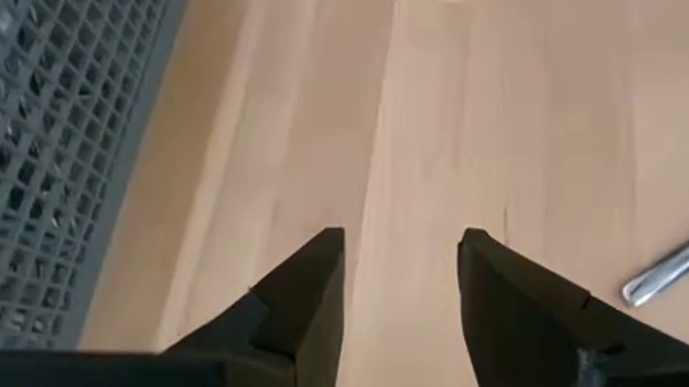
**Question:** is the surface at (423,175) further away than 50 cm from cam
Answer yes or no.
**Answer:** no

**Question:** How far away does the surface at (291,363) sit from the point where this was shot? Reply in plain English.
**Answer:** About 6.0 cm.

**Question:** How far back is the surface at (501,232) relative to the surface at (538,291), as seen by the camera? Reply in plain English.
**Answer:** 19.4 cm behind.

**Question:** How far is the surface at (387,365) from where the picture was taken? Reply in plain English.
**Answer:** 25.3 cm, roughly.

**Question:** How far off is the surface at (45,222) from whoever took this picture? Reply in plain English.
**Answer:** 22.9 cm from the camera.

